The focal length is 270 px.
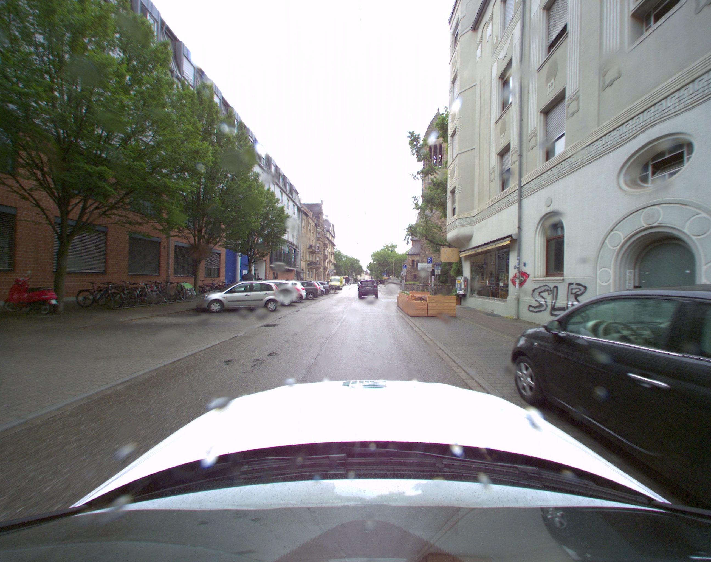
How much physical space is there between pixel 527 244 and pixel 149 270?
2119 cm

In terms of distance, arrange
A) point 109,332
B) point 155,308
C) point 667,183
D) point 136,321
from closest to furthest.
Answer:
1. point 667,183
2. point 109,332
3. point 136,321
4. point 155,308

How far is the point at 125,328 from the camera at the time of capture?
815cm

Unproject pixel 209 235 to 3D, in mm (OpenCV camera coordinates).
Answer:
(-9484, -2730, 16660)

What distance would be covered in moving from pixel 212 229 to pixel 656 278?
17.9 meters

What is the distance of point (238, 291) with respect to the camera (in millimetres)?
12559

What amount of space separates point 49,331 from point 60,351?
8.34 ft

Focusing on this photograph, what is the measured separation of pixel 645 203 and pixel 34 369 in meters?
12.0

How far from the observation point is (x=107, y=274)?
14385 millimetres

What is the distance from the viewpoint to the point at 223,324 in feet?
31.2

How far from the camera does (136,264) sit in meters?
16.2

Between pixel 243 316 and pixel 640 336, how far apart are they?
1217 cm

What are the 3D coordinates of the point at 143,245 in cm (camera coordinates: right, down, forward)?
(-1367, -213, 1676)

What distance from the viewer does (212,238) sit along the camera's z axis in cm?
1574

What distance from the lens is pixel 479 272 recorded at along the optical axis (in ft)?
51.0

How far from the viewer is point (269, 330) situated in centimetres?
868

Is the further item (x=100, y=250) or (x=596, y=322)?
(x=100, y=250)

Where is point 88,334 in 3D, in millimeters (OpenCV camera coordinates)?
(-7017, 1399, 6870)

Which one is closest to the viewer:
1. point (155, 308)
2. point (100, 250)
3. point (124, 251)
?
point (155, 308)

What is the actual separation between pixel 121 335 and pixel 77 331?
121 centimetres

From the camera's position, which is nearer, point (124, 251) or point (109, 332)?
point (109, 332)

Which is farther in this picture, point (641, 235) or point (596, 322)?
point (641, 235)

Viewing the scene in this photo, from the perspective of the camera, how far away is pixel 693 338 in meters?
1.72
